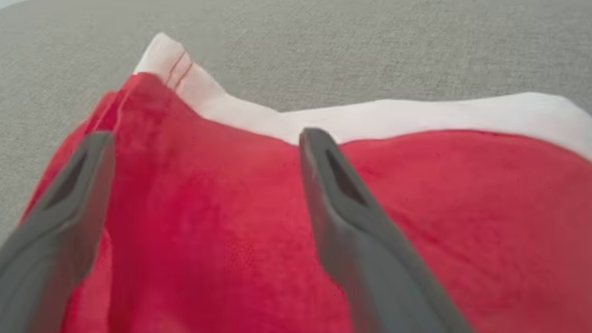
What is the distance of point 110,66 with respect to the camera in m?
0.318

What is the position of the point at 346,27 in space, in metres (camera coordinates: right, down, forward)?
(0.031, -0.087, 0.293)

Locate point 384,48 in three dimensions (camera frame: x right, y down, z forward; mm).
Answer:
(49, -66, 267)

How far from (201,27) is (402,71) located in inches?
6.22

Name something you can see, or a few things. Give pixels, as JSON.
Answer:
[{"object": "red garment", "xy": [223, 247]}]

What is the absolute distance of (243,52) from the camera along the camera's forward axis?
0.955ft

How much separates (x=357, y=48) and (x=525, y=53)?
83 millimetres

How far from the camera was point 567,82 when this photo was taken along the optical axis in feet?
0.725

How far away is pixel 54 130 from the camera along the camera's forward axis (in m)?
0.273

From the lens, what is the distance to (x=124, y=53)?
330 mm

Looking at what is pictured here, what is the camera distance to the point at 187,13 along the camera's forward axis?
0.357 meters

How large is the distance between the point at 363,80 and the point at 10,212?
0.197 meters

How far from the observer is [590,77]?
221mm

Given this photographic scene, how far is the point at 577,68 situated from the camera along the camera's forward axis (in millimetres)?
227
